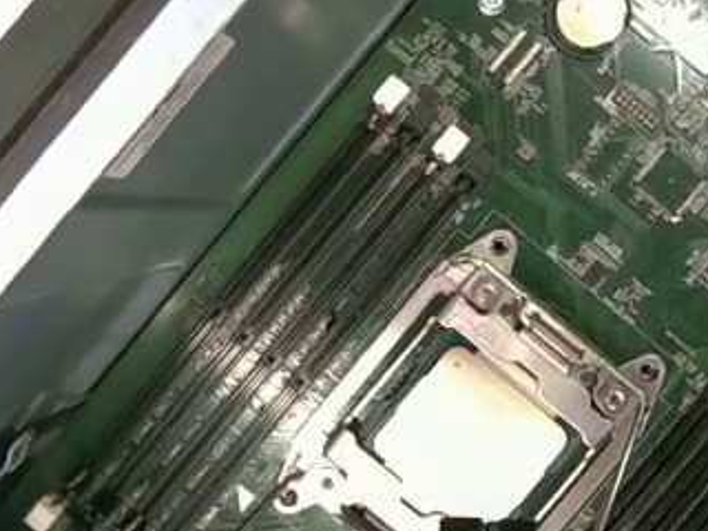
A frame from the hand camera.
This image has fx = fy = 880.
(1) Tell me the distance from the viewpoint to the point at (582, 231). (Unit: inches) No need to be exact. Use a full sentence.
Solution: The point at (582, 231) sits 10 inches from the camera.
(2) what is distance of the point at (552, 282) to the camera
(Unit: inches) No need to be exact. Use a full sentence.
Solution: In camera coordinates, the point at (552, 282) has a depth of 10 inches.
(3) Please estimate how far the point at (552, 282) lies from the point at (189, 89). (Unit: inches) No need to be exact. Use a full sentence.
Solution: In the real scene, the point at (552, 282) and the point at (189, 89) are separated by 5 inches, point to point.
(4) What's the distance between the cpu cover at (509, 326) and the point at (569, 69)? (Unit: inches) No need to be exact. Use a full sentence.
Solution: Between the cpu cover at (509, 326) and the point at (569, 69), the distance is 3 inches.
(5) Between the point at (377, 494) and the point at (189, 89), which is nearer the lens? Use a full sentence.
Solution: Out of the point at (189, 89) and the point at (377, 494), closest to the camera is the point at (189, 89).
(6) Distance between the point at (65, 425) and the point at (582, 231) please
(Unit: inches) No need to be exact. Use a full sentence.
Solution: The point at (65, 425) and the point at (582, 231) sit about 6 inches from each other.
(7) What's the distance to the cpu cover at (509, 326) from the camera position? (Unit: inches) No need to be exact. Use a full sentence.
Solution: The cpu cover at (509, 326) is at a depth of 10 inches.
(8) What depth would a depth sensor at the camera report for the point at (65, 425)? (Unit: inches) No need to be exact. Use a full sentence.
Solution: Looking through the camera, the point at (65, 425) is about 10 inches away.
